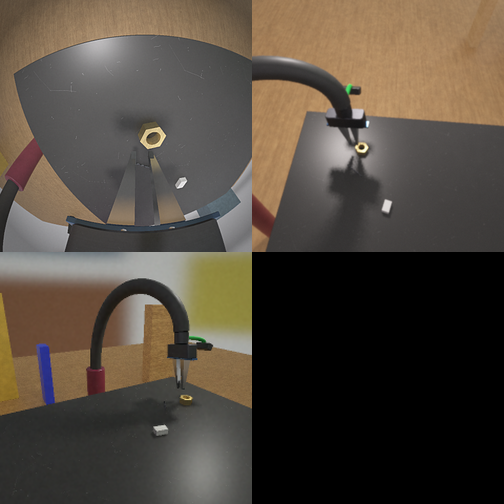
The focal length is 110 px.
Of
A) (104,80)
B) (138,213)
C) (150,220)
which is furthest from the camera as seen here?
(150,220)

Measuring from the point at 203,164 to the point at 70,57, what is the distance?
40.1cm

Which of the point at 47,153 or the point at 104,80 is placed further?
the point at 47,153

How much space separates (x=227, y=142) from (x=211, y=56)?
25.4cm

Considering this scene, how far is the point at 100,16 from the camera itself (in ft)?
2.06

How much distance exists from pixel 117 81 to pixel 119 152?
0.421 feet

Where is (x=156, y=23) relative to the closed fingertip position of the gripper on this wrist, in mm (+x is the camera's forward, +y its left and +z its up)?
(530, -226, 932)

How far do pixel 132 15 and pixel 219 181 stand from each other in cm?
129.8

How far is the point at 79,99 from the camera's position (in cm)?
16.0

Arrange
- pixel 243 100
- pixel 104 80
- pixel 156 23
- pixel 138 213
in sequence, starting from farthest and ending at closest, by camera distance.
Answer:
1. pixel 156 23
2. pixel 138 213
3. pixel 243 100
4. pixel 104 80

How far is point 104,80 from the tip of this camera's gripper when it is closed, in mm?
118

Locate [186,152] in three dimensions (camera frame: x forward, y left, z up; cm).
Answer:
(23.5, -13.9, -6.3)

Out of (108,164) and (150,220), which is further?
(150,220)

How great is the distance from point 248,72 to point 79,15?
46.35 inches

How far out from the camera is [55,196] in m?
1.68

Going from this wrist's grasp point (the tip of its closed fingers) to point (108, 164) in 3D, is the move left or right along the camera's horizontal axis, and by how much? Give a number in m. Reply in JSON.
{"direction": "left", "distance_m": 0.058}

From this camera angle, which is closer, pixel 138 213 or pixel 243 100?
pixel 243 100

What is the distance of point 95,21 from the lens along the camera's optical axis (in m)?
0.65

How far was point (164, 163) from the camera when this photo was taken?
0.788 ft

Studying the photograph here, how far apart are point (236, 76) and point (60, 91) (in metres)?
0.36

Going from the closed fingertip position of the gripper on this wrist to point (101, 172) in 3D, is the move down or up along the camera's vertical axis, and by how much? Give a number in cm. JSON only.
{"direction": "down", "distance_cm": 6.4}

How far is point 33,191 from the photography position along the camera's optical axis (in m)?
1.61

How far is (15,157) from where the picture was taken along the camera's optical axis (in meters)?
1.18

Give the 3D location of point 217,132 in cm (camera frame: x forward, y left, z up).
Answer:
(22.1, -22.8, -1.7)

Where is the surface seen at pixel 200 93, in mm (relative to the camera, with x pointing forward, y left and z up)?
(172, -135, 59)

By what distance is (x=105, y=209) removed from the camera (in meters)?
0.33

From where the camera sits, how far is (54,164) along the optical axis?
0.704 ft
